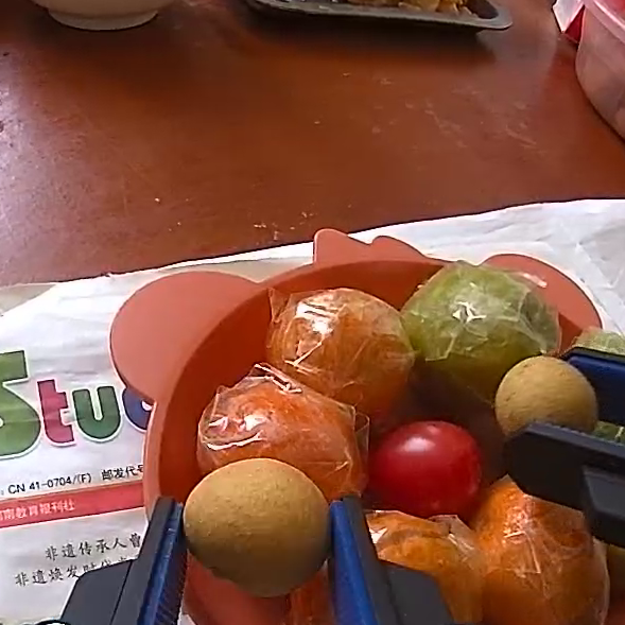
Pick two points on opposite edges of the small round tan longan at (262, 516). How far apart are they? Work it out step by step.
Physical size ≈ 2.3 cm
Endpoints: (228, 582), (289, 466)
Apparent size = √((289 - 228)² + (582 - 466)²) = 131 px
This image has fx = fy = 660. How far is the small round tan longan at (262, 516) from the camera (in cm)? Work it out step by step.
Depth = focal length · physical size / apparent size = 660 · 2.3 / 131 = 11.6 cm
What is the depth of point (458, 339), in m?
0.161
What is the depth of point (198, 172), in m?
0.245
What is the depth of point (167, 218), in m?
0.228
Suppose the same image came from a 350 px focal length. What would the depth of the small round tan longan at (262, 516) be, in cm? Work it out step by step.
Depth = focal length · physical size / apparent size = 350 · 2.3 / 131 = 6.1 cm
